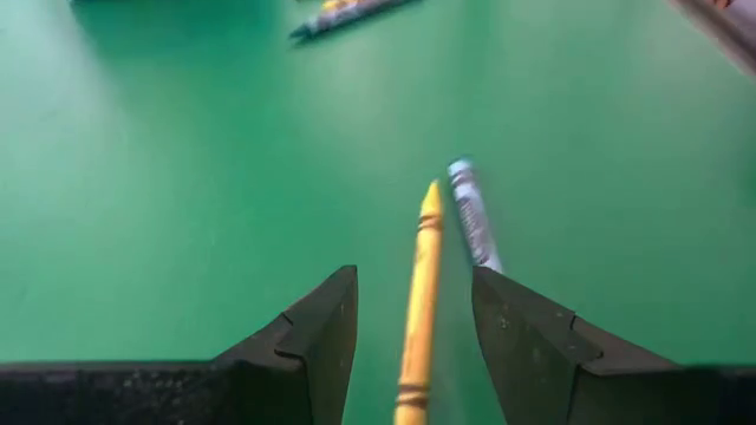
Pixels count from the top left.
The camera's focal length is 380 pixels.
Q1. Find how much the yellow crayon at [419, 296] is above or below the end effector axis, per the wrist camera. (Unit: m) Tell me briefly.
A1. You need 0.013m down.

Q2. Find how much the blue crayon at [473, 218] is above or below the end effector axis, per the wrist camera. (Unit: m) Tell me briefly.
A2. You need 0.006m up.

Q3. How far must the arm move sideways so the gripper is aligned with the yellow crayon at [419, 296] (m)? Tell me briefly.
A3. Roughly 0.003m to the right.

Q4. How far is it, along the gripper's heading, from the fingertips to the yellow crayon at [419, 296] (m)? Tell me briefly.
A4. Around 0.014m to go.

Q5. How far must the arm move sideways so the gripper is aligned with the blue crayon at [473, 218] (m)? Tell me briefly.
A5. Should be 0.024m to the right.

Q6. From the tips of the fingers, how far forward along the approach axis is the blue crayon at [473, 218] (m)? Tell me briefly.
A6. 0.038m or so.

